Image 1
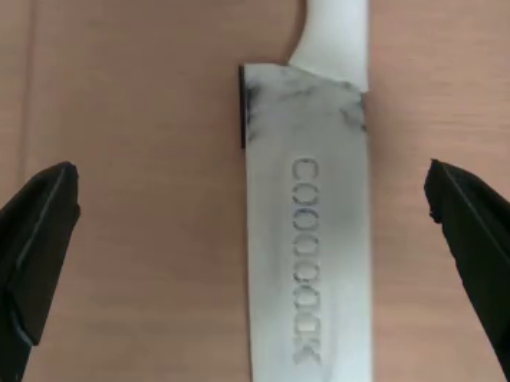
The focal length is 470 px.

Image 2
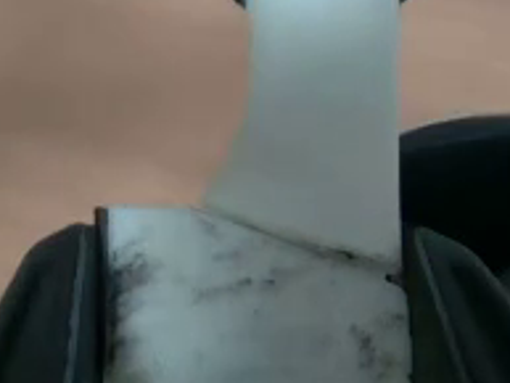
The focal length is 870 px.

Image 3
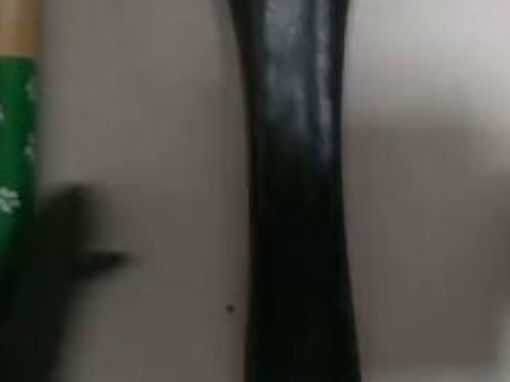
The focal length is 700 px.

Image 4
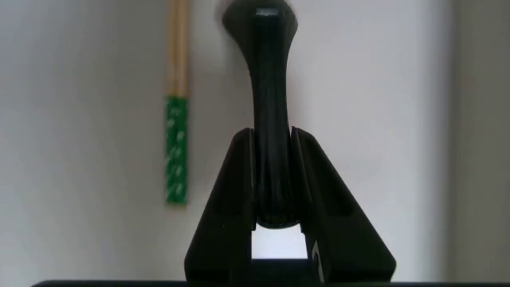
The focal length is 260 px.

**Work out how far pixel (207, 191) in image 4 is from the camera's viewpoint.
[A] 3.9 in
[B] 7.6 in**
[B] 7.6 in

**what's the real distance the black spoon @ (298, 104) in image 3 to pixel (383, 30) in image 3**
1.0 in.

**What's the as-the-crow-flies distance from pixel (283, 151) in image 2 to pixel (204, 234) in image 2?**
0.8 in.

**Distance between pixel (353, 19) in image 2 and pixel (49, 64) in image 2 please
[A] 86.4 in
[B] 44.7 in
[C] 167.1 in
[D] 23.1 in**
[D] 23.1 in

